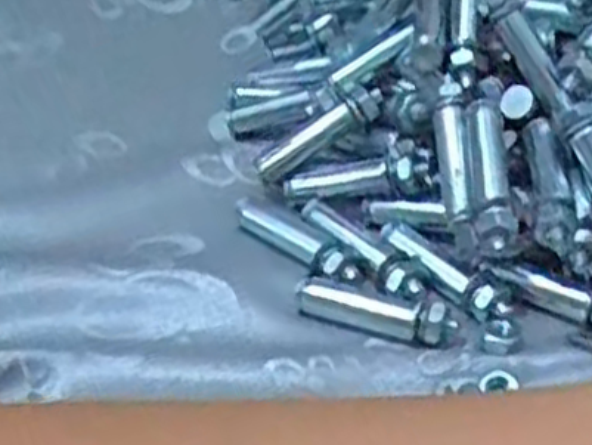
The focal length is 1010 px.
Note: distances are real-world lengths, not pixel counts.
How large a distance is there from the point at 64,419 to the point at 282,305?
0.352 ft

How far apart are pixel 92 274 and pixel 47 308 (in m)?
0.019

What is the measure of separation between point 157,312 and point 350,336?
6.5 cm

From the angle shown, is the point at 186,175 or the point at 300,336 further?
the point at 186,175

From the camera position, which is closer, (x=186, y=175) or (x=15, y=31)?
(x=186, y=175)

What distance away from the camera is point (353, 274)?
0.339m

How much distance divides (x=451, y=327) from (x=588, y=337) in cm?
4.5

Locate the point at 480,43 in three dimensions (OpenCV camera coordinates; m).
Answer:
(0.064, -0.062, 0.355)

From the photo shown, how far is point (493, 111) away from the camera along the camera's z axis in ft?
1.115

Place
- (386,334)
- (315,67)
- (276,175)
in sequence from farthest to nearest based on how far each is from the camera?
1. (315,67)
2. (276,175)
3. (386,334)

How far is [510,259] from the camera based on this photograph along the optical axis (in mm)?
337

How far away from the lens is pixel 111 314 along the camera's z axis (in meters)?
0.340

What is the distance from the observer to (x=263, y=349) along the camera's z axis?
0.327m

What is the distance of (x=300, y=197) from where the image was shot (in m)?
0.371

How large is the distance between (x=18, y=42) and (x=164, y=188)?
0.371 ft

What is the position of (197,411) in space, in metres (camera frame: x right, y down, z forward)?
(-0.024, 0.046, 0.246)

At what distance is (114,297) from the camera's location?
34.6 centimetres

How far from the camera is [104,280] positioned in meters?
0.350

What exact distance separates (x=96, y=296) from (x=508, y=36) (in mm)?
166

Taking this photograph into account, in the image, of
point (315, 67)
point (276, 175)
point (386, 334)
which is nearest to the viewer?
point (386, 334)

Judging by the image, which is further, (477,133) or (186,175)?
(186,175)

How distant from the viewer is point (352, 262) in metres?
0.341

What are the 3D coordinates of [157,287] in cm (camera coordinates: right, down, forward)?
(-4.7, 2.2, 34.8)
